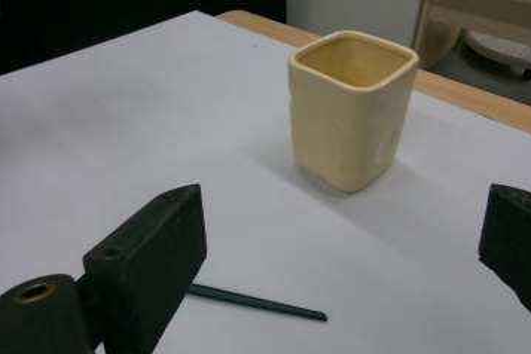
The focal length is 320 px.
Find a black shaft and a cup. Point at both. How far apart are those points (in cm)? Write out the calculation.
Black shaft: at (229, 296), depth ≈ 22.1 cm
Cup: at (351, 70), depth ≈ 29.5 cm
Offset across the image ≈ 20.2 cm
Depth offset = 29.5 − 22.1 = 7.4 cm
Straight-line distance = √(offset across the image² + depth offset²) = √(20.2² + 7.4²) = 21.5 cm
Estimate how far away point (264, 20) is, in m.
0.63
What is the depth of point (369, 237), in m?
0.26
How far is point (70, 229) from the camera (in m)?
0.26
